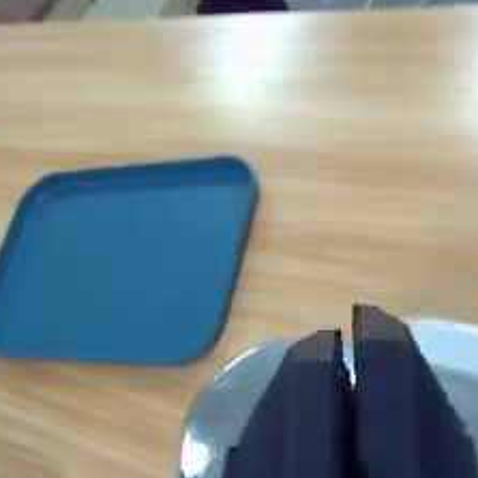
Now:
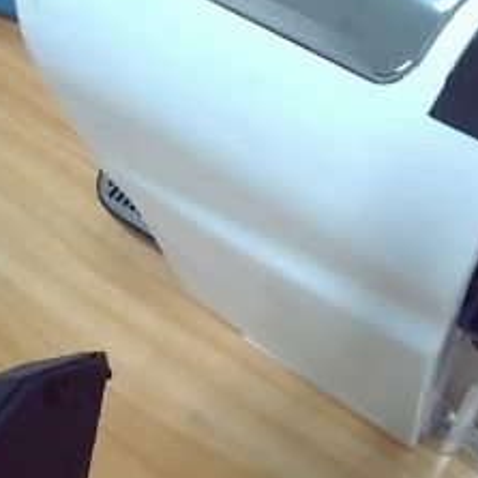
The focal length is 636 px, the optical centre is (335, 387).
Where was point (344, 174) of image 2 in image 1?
out of view
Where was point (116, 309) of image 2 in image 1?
out of view
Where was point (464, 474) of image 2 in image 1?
out of view
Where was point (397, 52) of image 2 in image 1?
out of view
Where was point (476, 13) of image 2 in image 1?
out of view
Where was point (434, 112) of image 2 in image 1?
out of view
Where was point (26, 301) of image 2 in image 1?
out of view
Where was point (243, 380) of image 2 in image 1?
out of view
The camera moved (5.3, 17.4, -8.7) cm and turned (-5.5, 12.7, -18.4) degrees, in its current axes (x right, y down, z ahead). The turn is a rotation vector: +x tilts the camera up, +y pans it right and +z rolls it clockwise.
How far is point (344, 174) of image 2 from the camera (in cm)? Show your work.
In image 1: out of view, so can't triangulate
Depth ~ 19.0 cm
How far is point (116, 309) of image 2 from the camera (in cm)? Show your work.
In image 1: out of view, so can't triangulate
Depth ~ 40.1 cm
